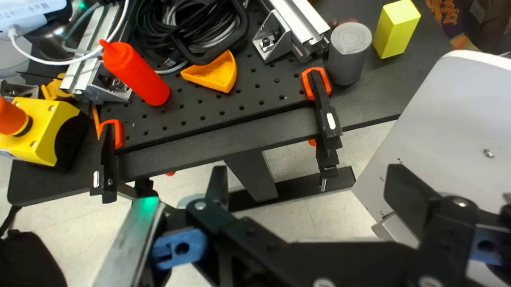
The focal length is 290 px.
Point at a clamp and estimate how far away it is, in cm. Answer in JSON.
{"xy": [314, 79], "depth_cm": 34.8}
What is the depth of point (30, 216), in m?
1.181
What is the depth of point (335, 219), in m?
1.023
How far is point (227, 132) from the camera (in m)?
0.372
